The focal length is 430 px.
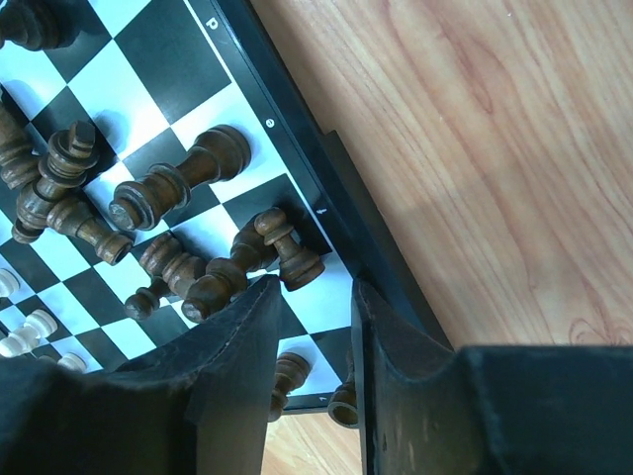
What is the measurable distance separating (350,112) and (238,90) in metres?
0.036

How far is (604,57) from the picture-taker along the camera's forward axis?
0.104m

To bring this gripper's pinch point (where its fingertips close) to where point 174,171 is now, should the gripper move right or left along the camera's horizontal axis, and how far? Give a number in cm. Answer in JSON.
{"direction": "left", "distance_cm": 3.8}

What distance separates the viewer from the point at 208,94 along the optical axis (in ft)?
0.442

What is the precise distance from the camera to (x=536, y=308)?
147 millimetres

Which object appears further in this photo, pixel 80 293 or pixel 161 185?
pixel 80 293

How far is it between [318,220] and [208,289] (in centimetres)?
4.2

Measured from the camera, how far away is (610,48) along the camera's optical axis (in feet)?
0.335

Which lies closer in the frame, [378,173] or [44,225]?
[378,173]

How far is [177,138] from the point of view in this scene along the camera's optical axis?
0.148 m

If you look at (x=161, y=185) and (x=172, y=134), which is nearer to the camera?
(x=161, y=185)

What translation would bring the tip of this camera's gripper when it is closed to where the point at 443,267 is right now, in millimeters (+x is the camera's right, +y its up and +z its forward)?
(47, 6, 4)

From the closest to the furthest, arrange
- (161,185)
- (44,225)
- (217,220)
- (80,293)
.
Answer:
(161,185) < (217,220) < (44,225) < (80,293)

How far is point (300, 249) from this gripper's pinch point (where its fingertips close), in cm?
1.4

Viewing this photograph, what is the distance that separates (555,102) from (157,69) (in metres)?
0.120

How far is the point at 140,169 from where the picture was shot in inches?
6.42

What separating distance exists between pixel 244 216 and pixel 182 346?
7.5cm

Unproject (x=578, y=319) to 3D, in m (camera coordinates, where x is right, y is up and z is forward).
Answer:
(0.090, -0.028, 0.143)

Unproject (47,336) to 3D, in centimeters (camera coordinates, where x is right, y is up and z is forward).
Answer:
(-16.7, -6.2, 26.8)

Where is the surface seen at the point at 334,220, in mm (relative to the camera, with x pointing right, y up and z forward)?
(6, 6, 141)

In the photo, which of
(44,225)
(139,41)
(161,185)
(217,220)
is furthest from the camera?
(44,225)

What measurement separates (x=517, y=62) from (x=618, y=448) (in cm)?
10.9

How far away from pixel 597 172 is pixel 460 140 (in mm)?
39

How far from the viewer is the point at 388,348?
8.1cm

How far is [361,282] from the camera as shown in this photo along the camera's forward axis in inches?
5.31

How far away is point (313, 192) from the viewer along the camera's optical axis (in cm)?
13.8

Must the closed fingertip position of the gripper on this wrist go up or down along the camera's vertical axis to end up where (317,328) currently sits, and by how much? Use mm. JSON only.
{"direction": "down", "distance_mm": 19}
